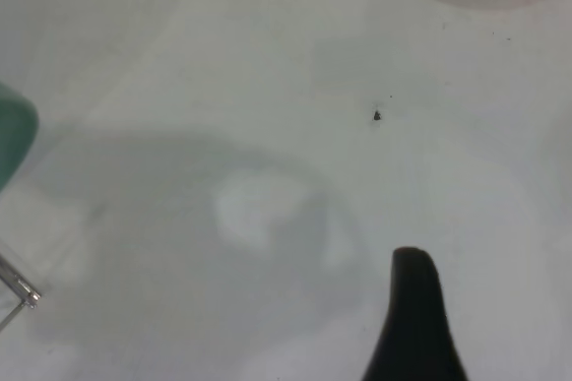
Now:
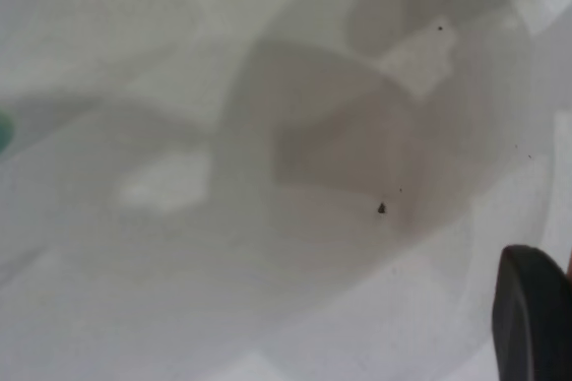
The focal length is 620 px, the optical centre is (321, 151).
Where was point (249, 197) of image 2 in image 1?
[263, 135]
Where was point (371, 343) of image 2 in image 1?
[397, 233]
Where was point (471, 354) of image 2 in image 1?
[492, 225]
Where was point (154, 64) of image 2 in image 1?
[158, 44]
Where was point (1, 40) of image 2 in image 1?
[35, 55]
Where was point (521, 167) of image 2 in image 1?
[505, 54]
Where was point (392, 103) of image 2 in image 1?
[370, 26]
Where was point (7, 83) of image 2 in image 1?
[48, 88]
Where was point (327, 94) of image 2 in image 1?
[309, 34]
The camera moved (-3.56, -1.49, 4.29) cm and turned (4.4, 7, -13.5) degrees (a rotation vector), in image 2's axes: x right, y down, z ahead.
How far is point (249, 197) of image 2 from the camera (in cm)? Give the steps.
In image 1: (263, 135)
Lens distortion: small
Without the rotation = (263, 135) rotated by (-4.4, -7, 13.5) degrees = (186, 160)
Shift in x = 186 - 249 = -63 px
Pixels from centre = 186 - 321 = -135 px
Depth = (focal length * move right - pixels from centre * move ahead) / shift = (620 * (-3.56) - (-135) * 4.29) / (-63) = (-2207.2 - (-579.15)) / (-63) = -1628.05 / (-63) = 25.8 cm
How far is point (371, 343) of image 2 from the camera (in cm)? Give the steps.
In image 1: (397, 233)
Lens distortion: small
Without the rotation = (397, 233) rotated by (-4.4, -7, 13.5) degrees = (295, 288)
Shift in x = 295 - 371 = -76 px
Pixels from centre = 295 - 321 = -26 px
Depth = (focal length * move right - pixels from centre * move ahead) / shift = (620 * (-3.56) - (-26) * 4.29) / (-76) = (-2207.2 - (-111.54)) / (-76) = -2095.66 / (-76) = 27.6 cm
